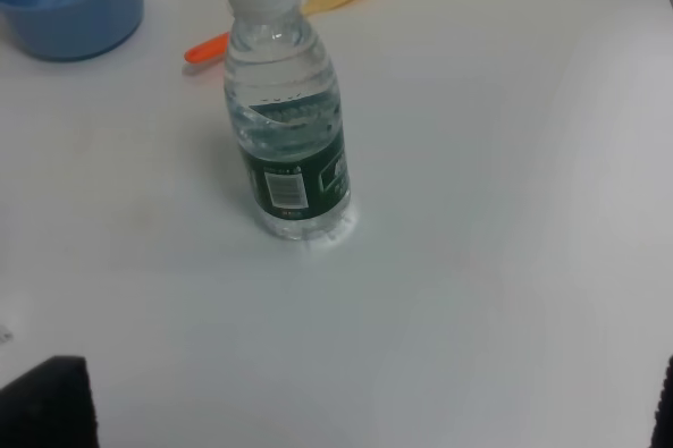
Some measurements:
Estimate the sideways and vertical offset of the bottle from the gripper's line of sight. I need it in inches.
left 1.7 in, up 0.6 in
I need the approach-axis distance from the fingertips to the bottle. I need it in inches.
9.3 in
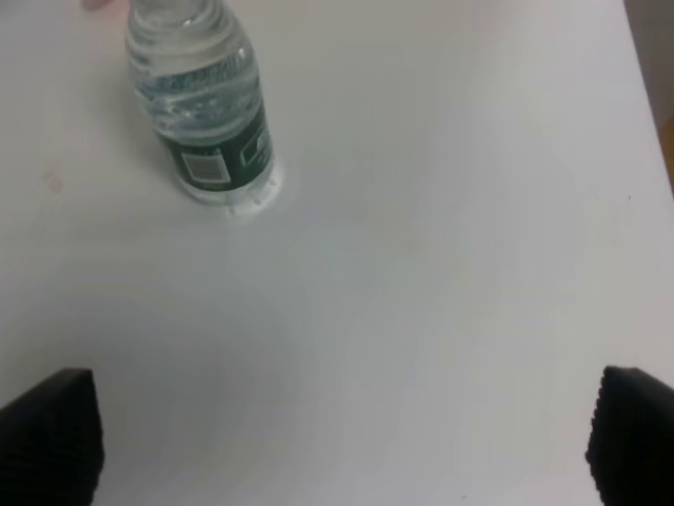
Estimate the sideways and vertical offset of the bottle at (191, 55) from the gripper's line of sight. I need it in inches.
left 2.5 in, up 2.0 in
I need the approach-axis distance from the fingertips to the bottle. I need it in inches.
7.2 in
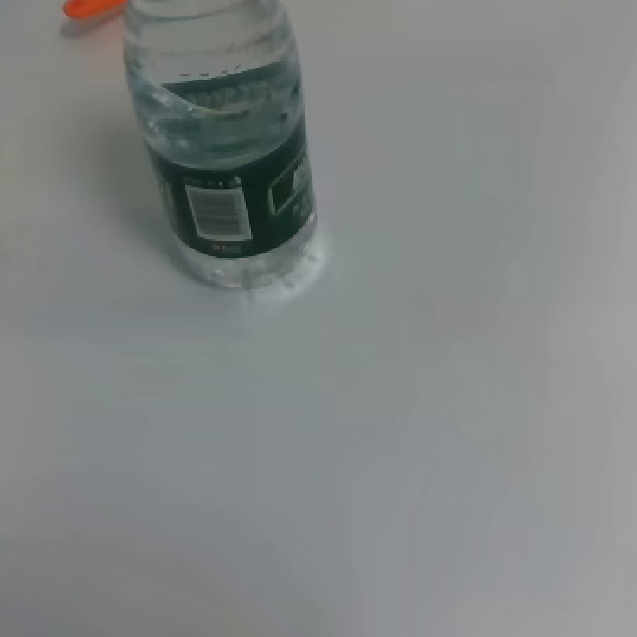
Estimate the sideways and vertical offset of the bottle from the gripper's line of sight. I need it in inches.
left 1.7 in, up 0.6 in
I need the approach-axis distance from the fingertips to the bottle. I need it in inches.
9.4 in
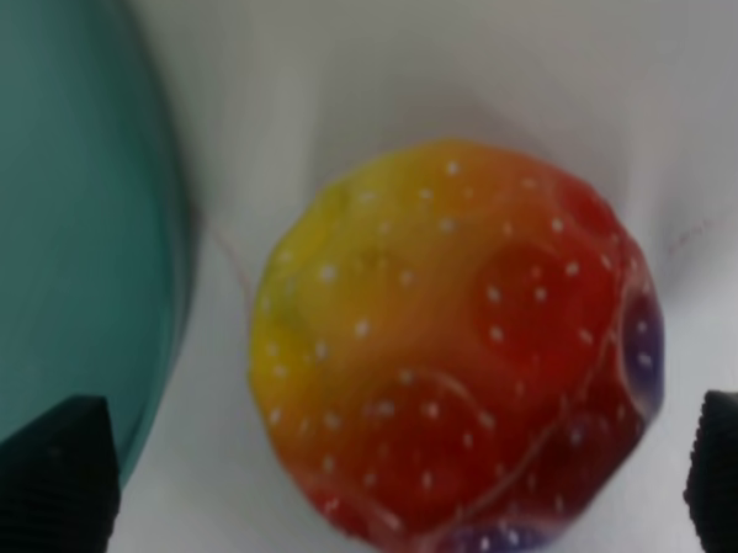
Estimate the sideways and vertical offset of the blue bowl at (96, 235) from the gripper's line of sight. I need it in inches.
left 2.9 in, up 0.5 in
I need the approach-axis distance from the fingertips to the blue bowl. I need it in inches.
2.5 in
